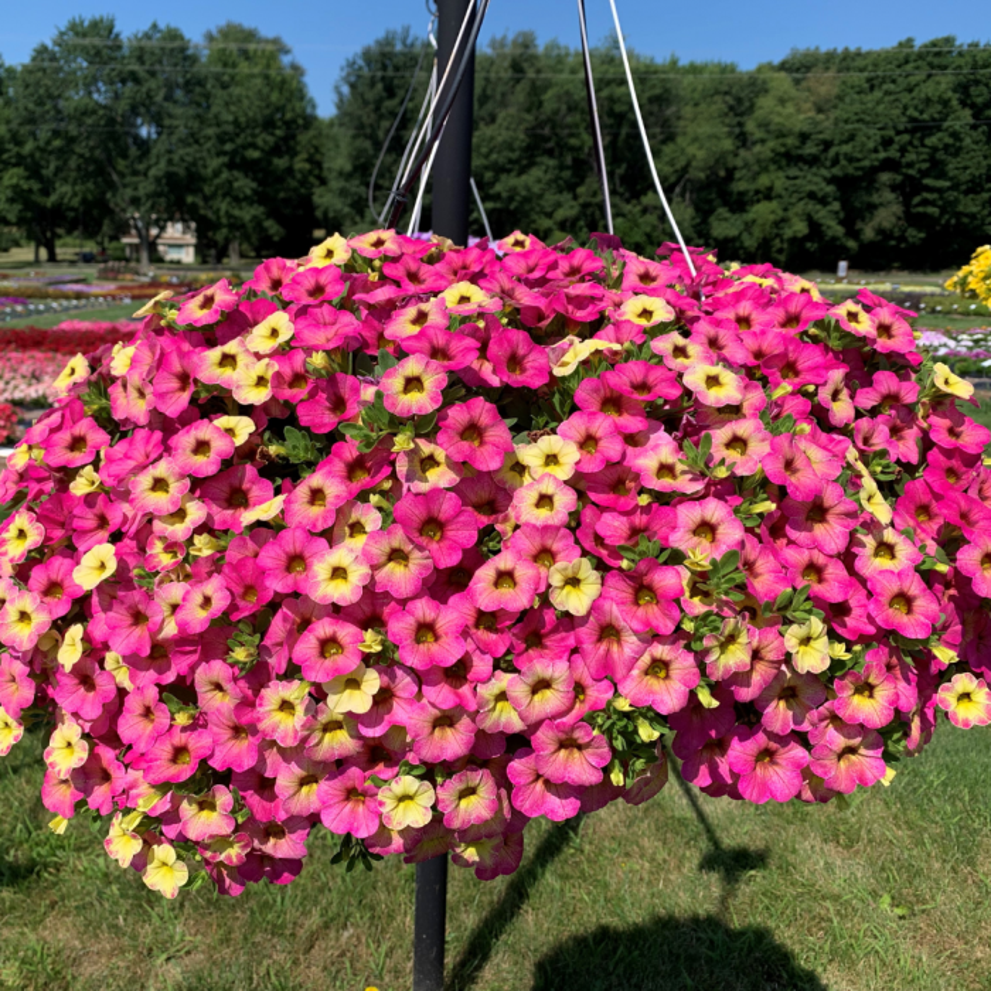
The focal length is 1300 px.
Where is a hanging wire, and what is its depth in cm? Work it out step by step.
Position in the image: (432, 156)
Edges: (411, 237), (436, 40)
Span in pixels = sqrt((436 - 411)^2 + (237 - 40)^2) = 199 px
Physical span: about 15.5 cm
Distance = focal length * physical span / span in pixels = 1300 * 15.5 / 199 = 101.3 cm
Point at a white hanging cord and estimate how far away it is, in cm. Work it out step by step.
Position in the image: (419, 119)
Edges: (381, 224), (435, 19)
Span in pixels = sqrt((435 - 381)^2 + (224 - 19)^2) = 212 px
Physical span: about 17.6 cm
Distance = focal length * physical span / span in pixels = 1300 * 17.6 / 212 = 107.9 cm
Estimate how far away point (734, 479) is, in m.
0.801
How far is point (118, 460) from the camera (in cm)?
84.5
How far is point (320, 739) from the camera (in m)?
0.782
